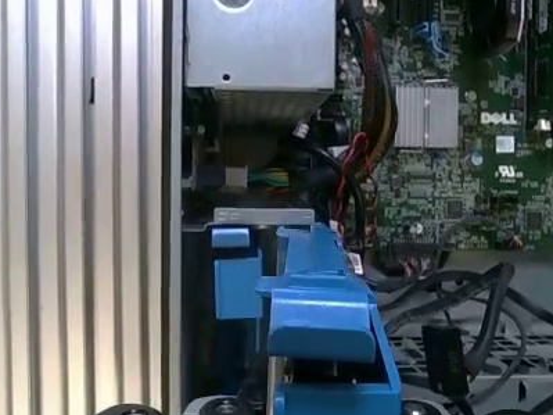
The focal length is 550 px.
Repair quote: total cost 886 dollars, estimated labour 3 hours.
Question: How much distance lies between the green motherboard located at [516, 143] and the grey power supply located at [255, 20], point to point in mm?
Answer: 241 millimetres.

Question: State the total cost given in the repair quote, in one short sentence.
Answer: The total cost is 886 dollars.

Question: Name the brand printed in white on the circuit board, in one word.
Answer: Dell

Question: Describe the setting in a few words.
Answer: Inside an open computer case

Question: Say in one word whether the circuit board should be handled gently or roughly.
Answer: Gently

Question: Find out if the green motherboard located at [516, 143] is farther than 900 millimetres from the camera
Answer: No.

